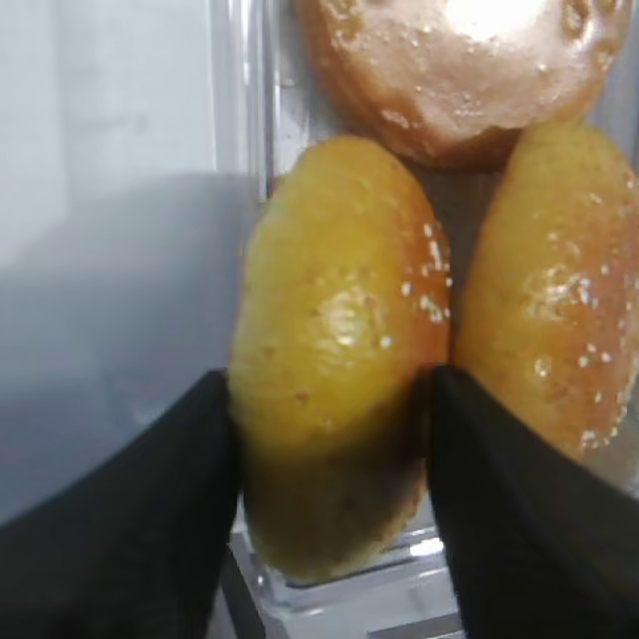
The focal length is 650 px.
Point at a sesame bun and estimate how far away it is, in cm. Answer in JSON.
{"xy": [336, 321], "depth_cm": 10.4}
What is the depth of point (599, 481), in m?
0.079
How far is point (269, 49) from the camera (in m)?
0.170
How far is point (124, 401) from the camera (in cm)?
17.6
